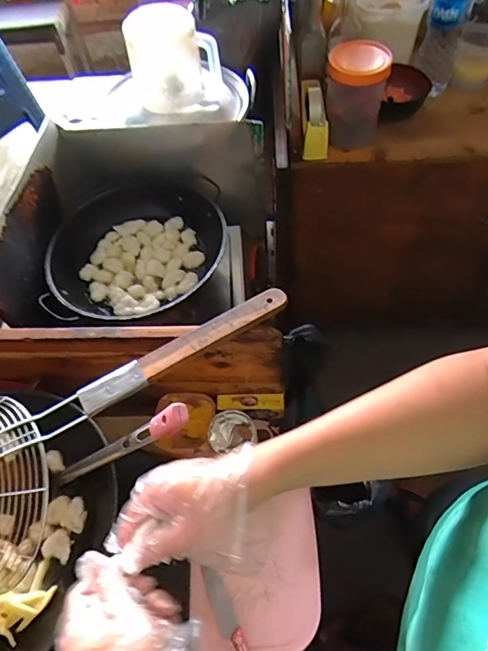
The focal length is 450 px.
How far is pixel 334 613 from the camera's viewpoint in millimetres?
1272

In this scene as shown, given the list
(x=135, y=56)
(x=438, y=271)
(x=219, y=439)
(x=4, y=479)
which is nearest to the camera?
(x=4, y=479)

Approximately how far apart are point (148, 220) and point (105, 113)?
0.999ft

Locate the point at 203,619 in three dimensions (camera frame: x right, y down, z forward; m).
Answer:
(-0.058, 0.424, 0.655)

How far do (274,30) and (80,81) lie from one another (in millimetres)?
614

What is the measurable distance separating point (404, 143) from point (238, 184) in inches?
15.26

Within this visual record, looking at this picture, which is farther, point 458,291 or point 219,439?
point 458,291

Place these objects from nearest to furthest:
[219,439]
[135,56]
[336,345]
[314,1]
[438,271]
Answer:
[219,439]
[135,56]
[314,1]
[438,271]
[336,345]

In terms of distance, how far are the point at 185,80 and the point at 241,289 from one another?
44.2 centimetres

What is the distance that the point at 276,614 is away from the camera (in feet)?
2.155

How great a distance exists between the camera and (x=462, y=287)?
146.0 centimetres

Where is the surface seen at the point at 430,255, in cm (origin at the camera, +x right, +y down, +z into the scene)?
(54.4, -20.5, 132.8)

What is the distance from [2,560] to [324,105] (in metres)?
1.021

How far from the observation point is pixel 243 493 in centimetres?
37.3

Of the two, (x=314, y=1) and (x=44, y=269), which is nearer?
(x=44, y=269)

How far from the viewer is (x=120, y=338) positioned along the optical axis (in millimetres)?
615

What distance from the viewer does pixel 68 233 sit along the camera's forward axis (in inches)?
33.11

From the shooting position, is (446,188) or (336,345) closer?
(446,188)

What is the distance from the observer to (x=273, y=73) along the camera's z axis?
1.136m

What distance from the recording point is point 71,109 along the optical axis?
1327 mm

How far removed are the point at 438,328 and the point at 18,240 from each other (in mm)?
1414

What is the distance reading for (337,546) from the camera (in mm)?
1291

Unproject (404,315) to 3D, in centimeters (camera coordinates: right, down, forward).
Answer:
(56.9, -3.5, 160.9)
